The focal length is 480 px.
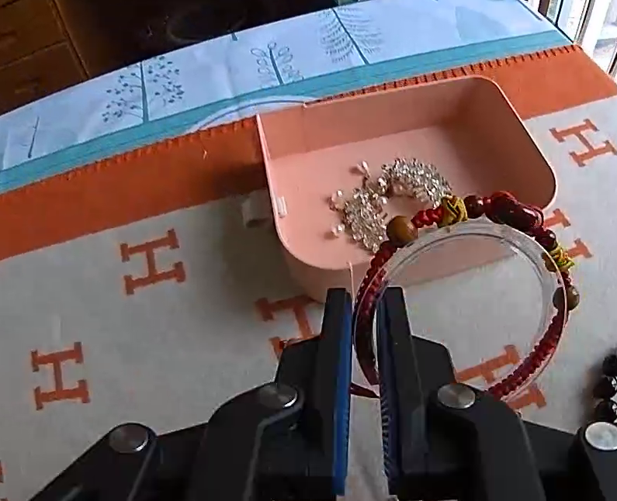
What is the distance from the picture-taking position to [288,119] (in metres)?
0.328

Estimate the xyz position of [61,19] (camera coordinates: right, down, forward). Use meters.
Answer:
(-0.611, -0.526, 0.937)

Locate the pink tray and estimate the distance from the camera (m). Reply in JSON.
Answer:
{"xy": [521, 142], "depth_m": 0.299}

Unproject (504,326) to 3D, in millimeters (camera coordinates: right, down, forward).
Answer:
(118, 50, 274)

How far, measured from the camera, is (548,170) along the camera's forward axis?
0.273m

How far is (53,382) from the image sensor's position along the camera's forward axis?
11.27 inches

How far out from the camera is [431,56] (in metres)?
0.408

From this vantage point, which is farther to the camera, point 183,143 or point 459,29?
point 459,29

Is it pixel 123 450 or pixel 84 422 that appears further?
pixel 84 422

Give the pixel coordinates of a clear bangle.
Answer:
[536,332]

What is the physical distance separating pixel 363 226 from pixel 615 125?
0.246 meters

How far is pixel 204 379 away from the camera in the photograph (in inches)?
11.06

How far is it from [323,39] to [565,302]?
39.5cm

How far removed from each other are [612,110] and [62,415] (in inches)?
19.60

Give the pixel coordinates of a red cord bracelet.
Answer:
(544, 235)

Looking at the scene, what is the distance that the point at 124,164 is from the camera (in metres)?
0.377

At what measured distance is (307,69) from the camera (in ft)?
1.363

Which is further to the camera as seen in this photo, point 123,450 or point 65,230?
point 65,230

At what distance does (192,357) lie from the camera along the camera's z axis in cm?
28.9

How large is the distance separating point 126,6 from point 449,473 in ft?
4.954
